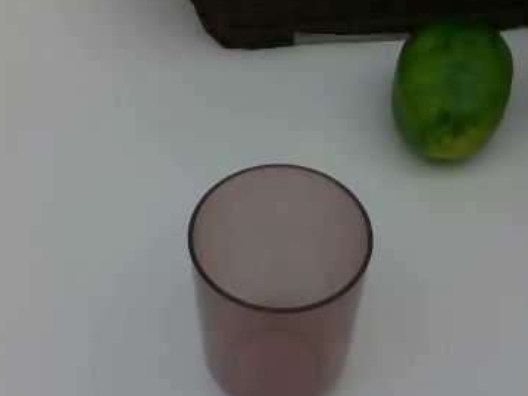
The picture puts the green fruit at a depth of 44.9 cm.
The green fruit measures 5.9 cm across.
